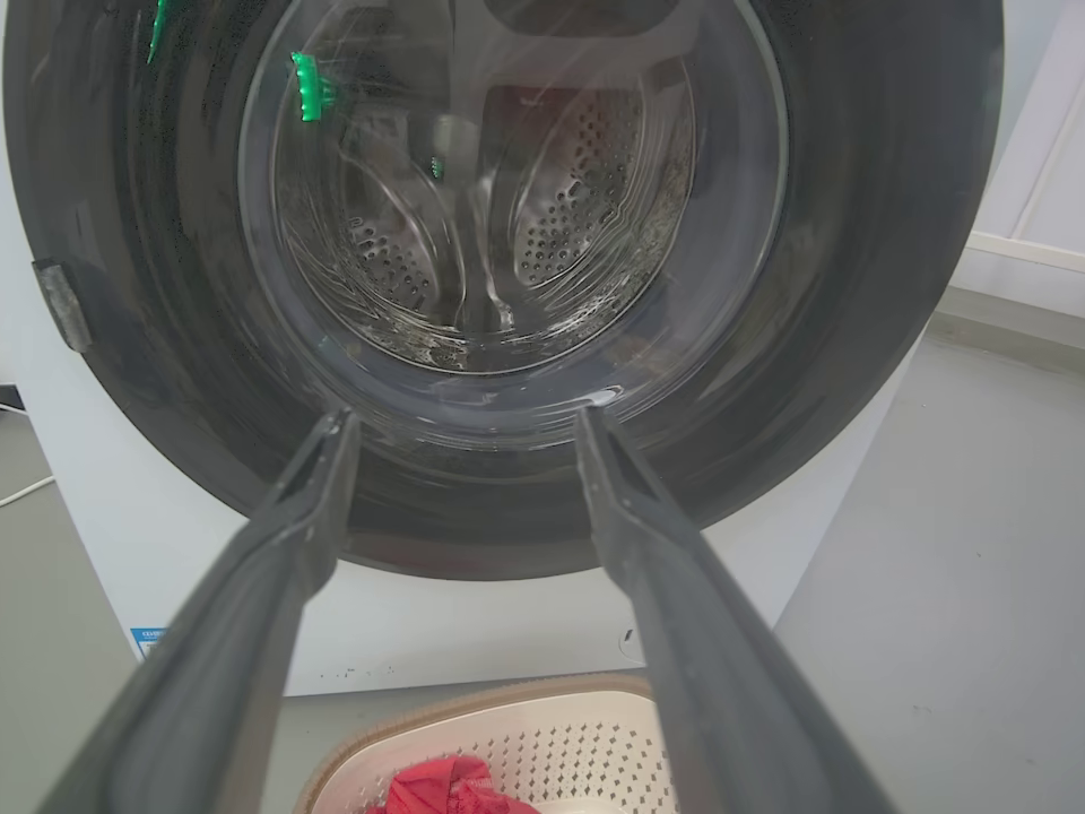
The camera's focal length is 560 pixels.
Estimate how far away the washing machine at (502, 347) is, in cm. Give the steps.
Actual span ≈ 53.7 cm
Opposite edges: (7, 347), (912, 347)
Span in the image = 912 − 7 = 905 px
Distance = focal length × actual span ÷ span in the image = 560 × 53.7 ÷ 905 = 33.2 cm
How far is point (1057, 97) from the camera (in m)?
1.246
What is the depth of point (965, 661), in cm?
61.7
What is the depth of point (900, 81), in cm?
26.0
